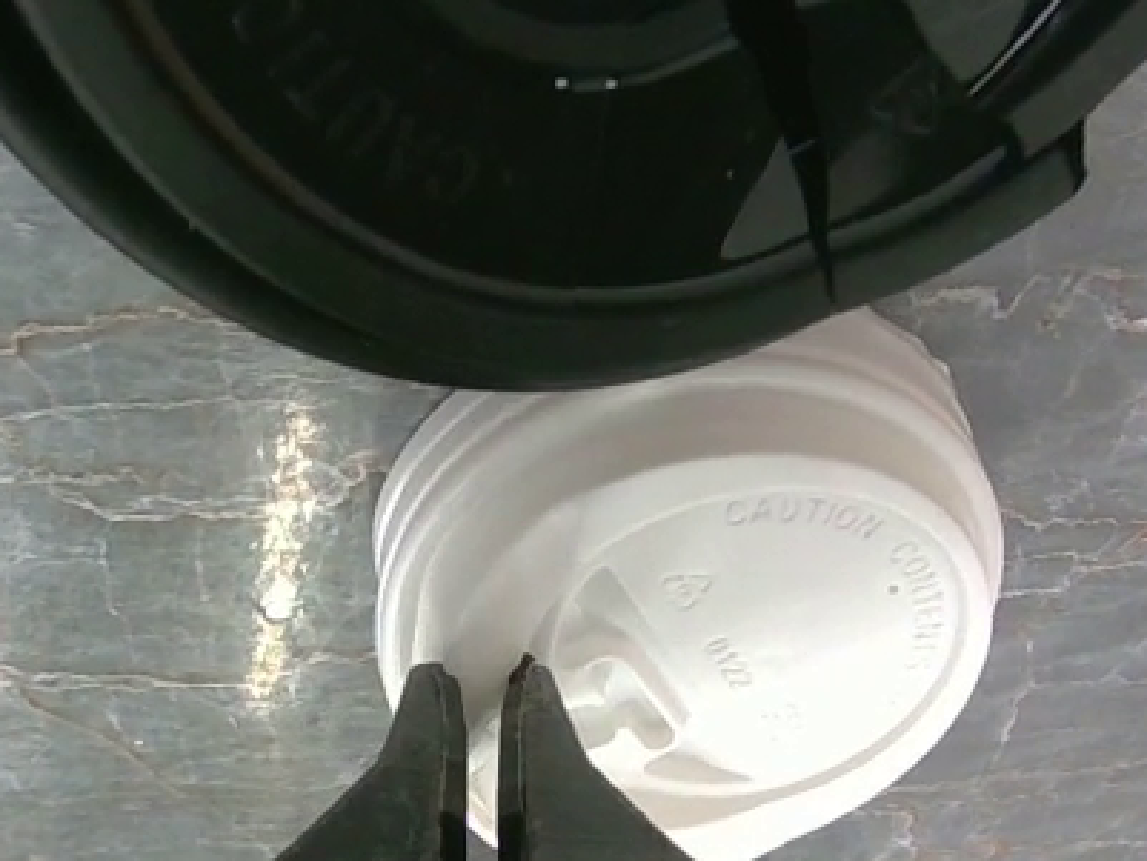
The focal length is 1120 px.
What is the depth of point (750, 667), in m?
0.149
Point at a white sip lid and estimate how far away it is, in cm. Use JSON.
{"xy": [747, 553], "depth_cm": 13.6}
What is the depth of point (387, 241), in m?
0.066
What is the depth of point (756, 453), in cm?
12.6
